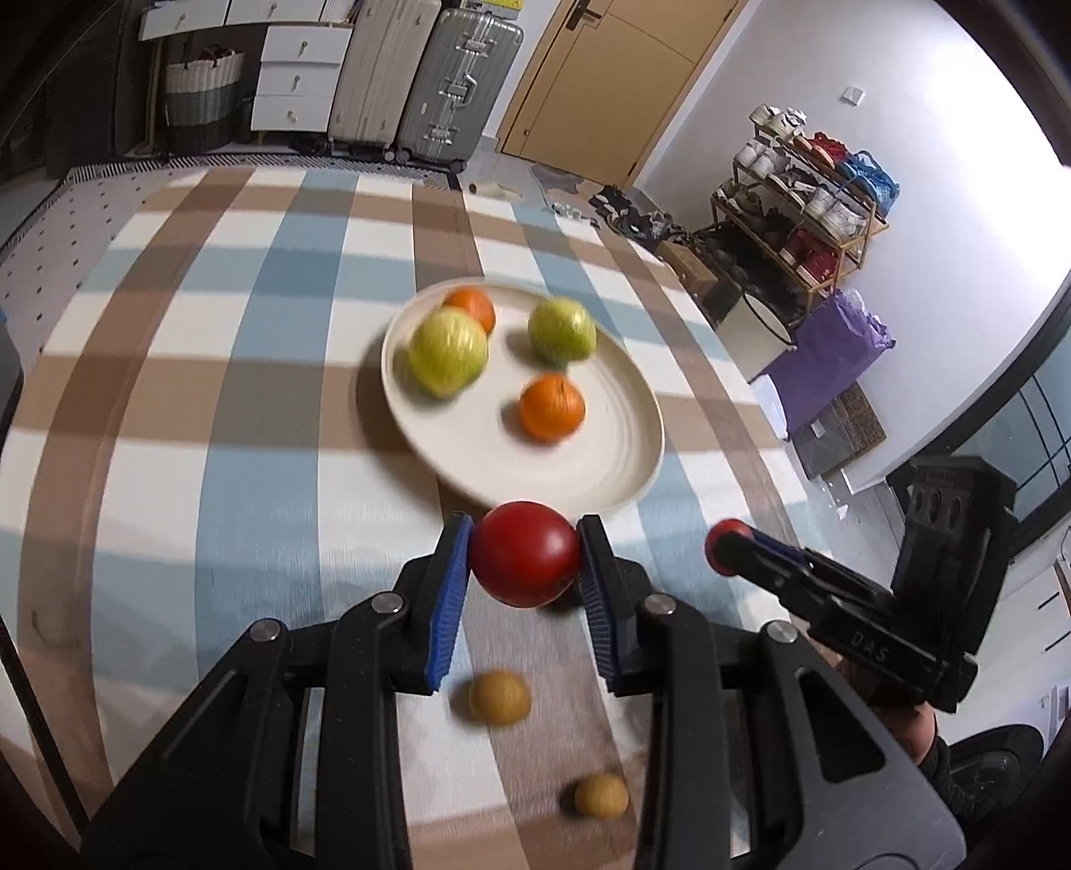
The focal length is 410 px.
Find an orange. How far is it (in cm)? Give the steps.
Location: (552, 409)
Edge pixels: (527, 432), (574, 385)
Size in the image = sqrt((574 - 527)^2 + (432 - 385)^2) = 66 px
Physical size ≈ 4.0 cm
Depth = focal length * physical size / size in the image = 410 * 4.0 / 66 = 24.8 cm
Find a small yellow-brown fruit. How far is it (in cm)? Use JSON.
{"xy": [500, 699], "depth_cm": 14.1}
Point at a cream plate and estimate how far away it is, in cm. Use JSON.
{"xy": [474, 442], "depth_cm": 24.1}
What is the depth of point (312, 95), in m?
1.063
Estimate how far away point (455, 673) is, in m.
0.163
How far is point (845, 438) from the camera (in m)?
1.166
